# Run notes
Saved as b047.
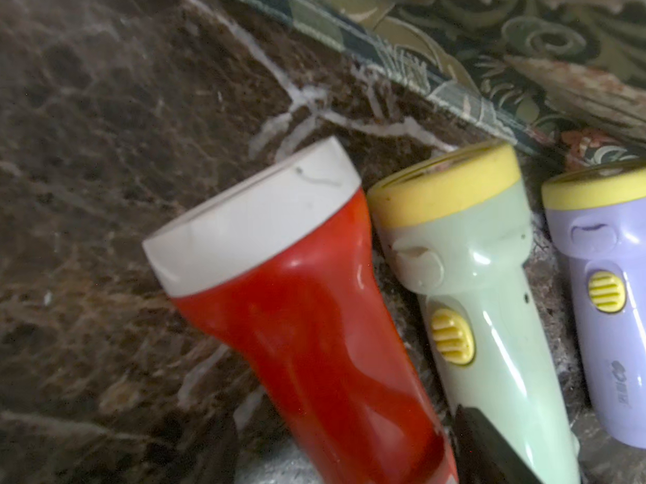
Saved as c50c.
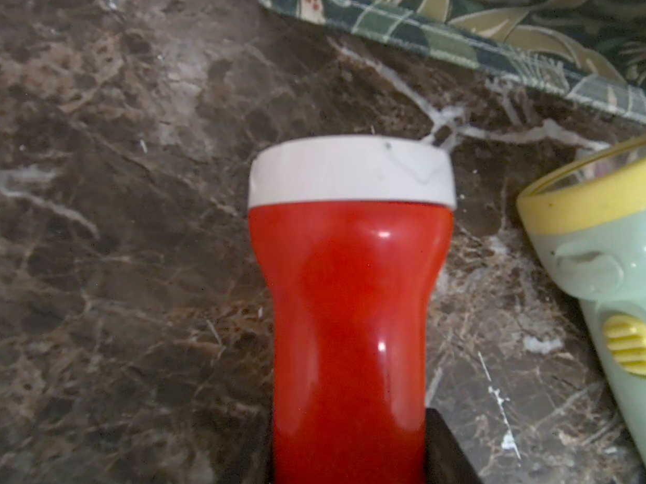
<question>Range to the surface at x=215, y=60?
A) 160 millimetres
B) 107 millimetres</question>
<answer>B)</answer>
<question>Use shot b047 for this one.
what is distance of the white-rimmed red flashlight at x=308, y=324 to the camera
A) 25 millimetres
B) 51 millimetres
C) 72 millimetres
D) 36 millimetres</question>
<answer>C)</answer>
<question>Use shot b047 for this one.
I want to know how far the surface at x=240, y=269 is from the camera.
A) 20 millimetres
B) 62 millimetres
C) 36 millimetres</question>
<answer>B)</answer>
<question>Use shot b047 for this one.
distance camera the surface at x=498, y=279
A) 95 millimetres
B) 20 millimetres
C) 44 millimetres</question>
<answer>A)</answer>
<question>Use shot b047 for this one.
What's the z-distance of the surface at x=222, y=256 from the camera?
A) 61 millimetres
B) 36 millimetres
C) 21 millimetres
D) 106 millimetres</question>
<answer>A)</answer>
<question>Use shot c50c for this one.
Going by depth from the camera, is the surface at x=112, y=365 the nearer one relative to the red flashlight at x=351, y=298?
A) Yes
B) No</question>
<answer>B)</answer>
